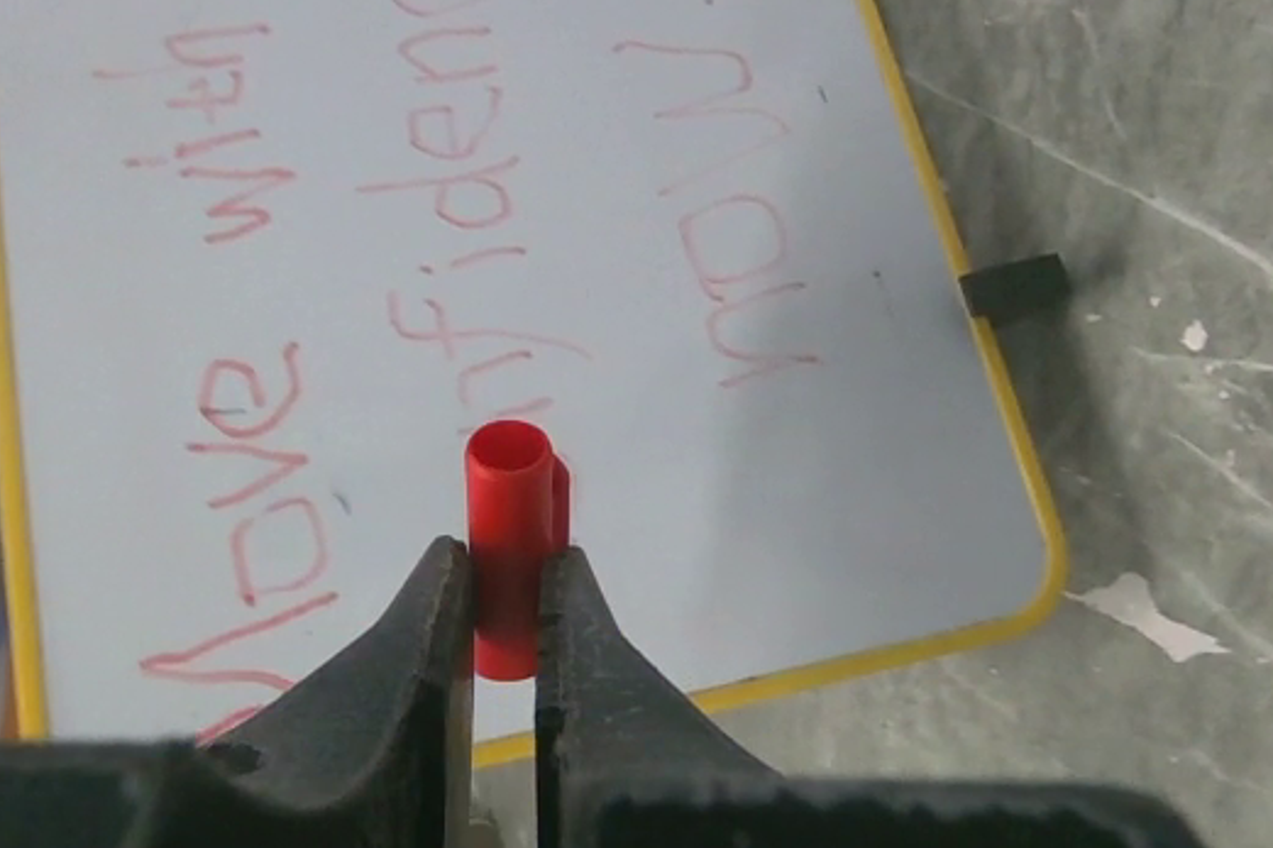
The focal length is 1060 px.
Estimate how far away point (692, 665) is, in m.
0.275
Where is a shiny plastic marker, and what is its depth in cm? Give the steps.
Location: (511, 463)
Endpoints: (470, 551), (558, 551)
Apparent span = 558 - 470 = 88 px
Actual span ≈ 1.1 cm
Distance from the camera = focal length × actual span / apparent span = 1060 × 1.1 / 88 = 13.2 cm
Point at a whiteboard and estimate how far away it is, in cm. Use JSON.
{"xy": [448, 118], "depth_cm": 31.3}
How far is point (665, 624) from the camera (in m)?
0.278
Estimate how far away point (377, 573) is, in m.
0.271
